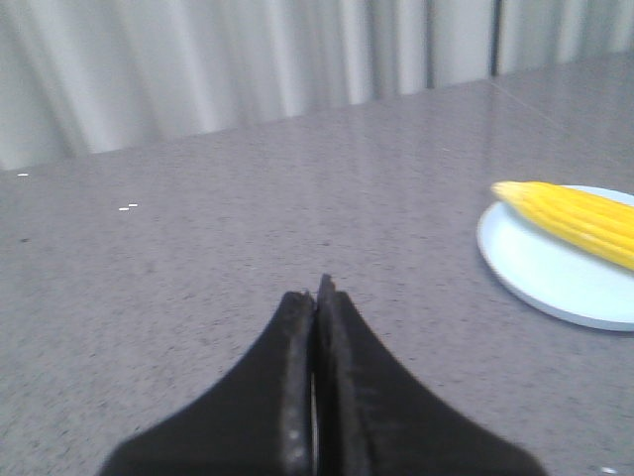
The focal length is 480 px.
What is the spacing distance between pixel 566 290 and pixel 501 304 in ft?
0.178

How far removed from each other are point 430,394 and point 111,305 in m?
0.444

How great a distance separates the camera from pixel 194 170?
0.666 metres

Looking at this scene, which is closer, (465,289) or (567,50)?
(465,289)

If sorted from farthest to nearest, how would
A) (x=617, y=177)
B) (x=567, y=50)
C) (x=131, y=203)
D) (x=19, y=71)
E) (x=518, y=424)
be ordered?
(x=567, y=50), (x=19, y=71), (x=131, y=203), (x=617, y=177), (x=518, y=424)

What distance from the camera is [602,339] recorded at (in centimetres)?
36.8

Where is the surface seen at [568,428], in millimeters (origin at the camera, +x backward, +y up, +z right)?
(-315, -137, 161)

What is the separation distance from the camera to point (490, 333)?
1.258 ft

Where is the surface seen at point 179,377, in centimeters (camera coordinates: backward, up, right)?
(-38.5, -12.7, -10.9)

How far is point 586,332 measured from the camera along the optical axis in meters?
0.374

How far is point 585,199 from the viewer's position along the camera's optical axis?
43.0 centimetres

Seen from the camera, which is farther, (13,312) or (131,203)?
(131,203)

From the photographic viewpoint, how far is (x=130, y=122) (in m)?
0.736

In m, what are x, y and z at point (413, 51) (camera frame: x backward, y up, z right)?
(-0.775, 0.262, 0.152)

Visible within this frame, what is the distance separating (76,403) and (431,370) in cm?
27.2

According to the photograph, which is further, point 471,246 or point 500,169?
point 500,169

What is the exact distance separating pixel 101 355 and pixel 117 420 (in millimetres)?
72

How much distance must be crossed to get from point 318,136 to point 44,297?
403mm

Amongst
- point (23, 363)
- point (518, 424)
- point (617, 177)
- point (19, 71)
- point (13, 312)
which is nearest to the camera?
point (518, 424)

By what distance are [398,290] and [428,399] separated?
1.202ft

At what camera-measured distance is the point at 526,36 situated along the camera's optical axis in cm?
80.1

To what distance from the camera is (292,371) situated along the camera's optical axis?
0.081 m

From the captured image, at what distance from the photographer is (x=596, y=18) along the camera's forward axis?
0.809 m
